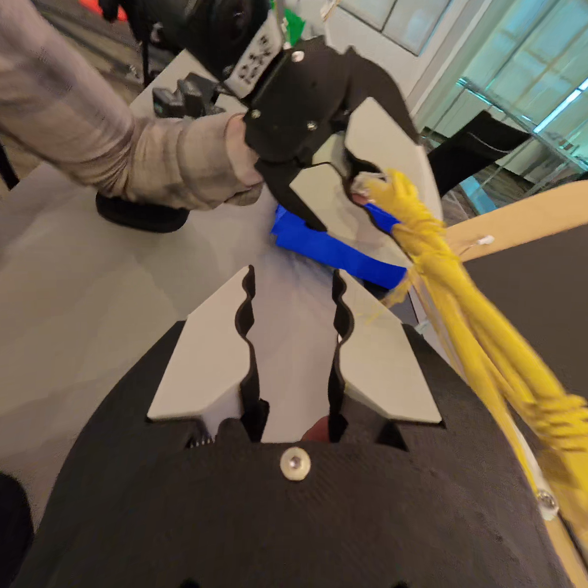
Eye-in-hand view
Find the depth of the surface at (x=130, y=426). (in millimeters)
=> About 59 millimeters.
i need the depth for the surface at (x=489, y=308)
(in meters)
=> About 0.080 meters.
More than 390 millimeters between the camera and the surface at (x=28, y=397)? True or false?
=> False.
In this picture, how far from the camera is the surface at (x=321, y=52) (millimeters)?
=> About 146 millimeters.
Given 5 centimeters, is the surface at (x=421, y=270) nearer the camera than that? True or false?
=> False.
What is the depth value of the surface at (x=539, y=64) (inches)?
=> About 156.3 inches.
